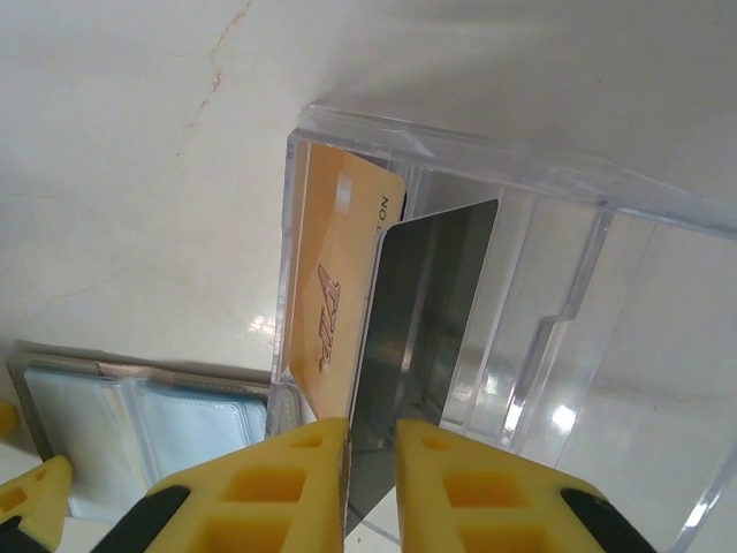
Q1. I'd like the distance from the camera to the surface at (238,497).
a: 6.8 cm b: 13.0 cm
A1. a: 6.8 cm

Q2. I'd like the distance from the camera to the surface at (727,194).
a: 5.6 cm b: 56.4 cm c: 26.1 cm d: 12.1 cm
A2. d: 12.1 cm

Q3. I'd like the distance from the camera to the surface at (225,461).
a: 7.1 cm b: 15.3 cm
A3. a: 7.1 cm

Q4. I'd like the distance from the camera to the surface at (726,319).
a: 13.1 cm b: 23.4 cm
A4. a: 13.1 cm

